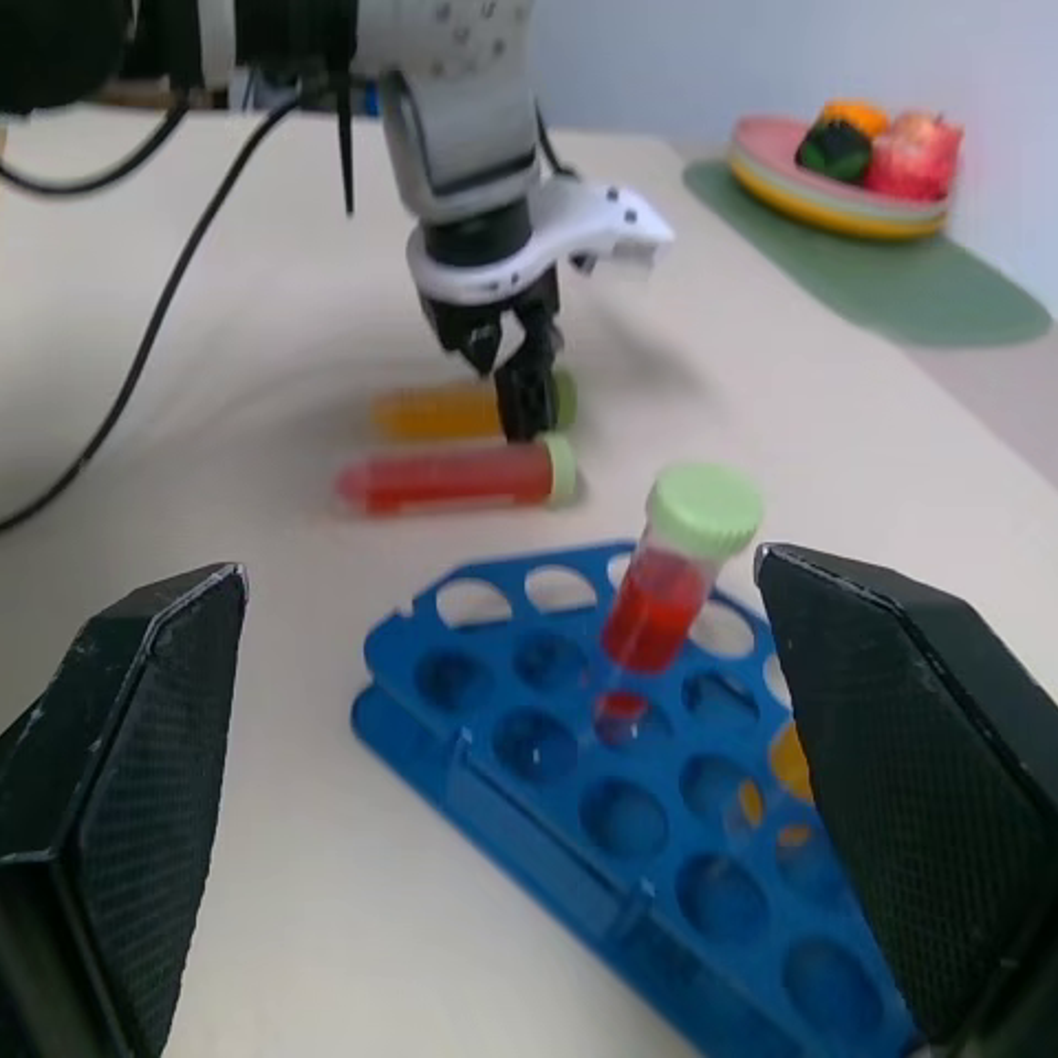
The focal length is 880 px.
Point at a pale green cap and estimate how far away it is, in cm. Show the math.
Pixel: (704, 505)
Edges: (654, 485), (753, 534)
Size in the image = √((753 - 654)² + (534 - 485)²) = 110 px
Real size ≈ 3.1 cm
Depth = focal length × real size / size in the image = 880 × 3.1 / 110 = 24.8 cm
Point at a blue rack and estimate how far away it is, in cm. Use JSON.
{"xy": [713, 898], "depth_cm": 24.9}
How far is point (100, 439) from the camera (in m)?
0.398
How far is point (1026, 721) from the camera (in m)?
0.064
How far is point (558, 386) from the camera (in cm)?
44.8
